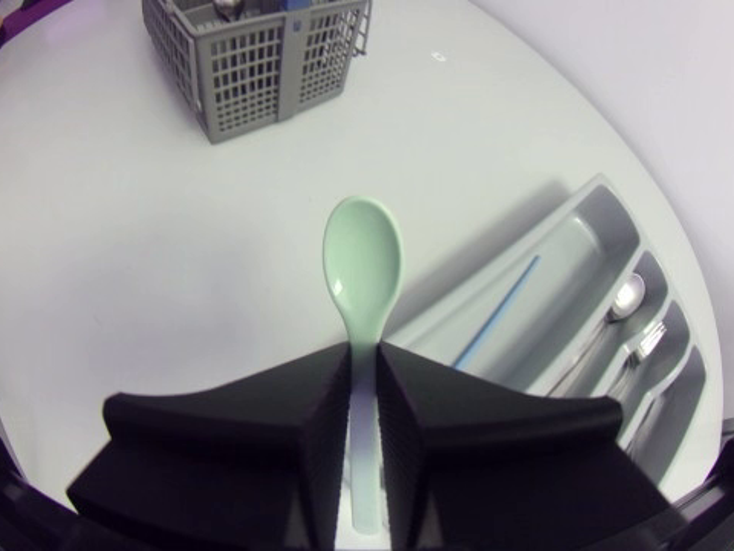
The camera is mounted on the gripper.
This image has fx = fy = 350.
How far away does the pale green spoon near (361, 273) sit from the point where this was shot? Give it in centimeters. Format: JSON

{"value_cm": 9.4}

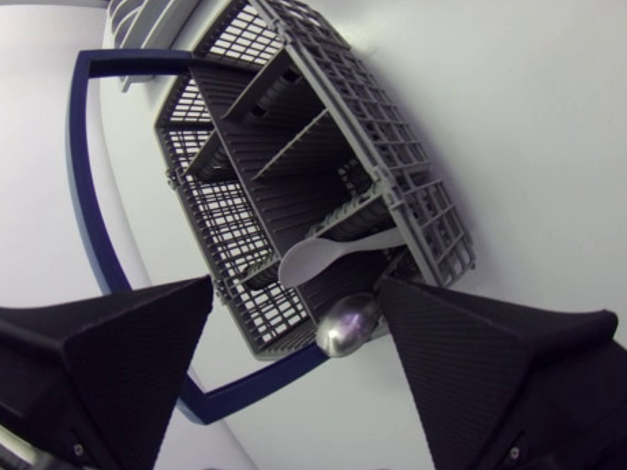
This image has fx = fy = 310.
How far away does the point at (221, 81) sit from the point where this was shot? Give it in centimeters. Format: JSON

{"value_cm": 20.8}

